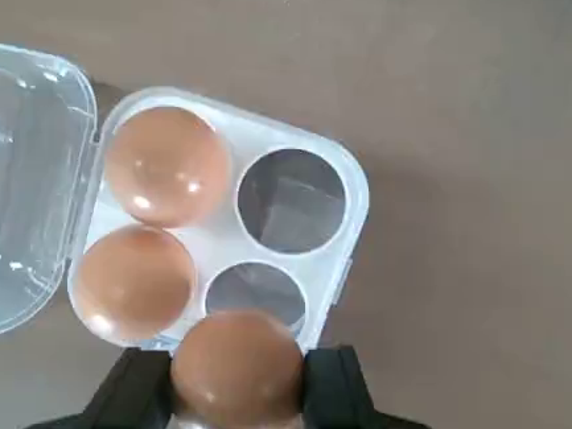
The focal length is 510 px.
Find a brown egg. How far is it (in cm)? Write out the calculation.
Pixel: (167, 168)
Opposite edges: (123, 124), (211, 212)
Apparent size = √((211 − 123)² + (212 − 124)²) = 124 px
Real size ≈ 4.2 cm
Depth = focal length × real size ÷ apparent size = 510 × 4.2 ÷ 124 = 17.3 cm
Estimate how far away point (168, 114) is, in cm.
17.7
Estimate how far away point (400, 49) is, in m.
0.208
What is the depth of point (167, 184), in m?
0.166
